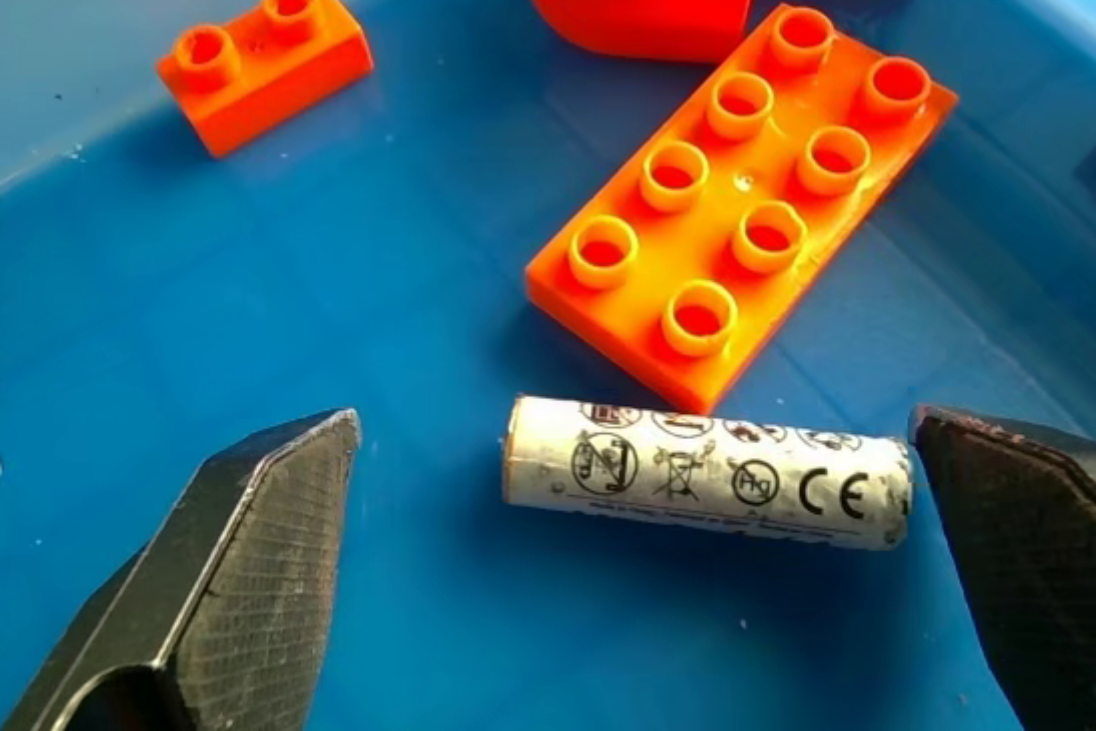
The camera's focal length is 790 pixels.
To remove the flat brick at column 744, row 197 from the shot by discarding one half, right or left, which half goes?
Answer:
right
If a printer prints this photo starting from its top edge, which of the battery at column 708, row 473 or the flat brick at column 744, row 197 gets printed first?
Answer:
the flat brick
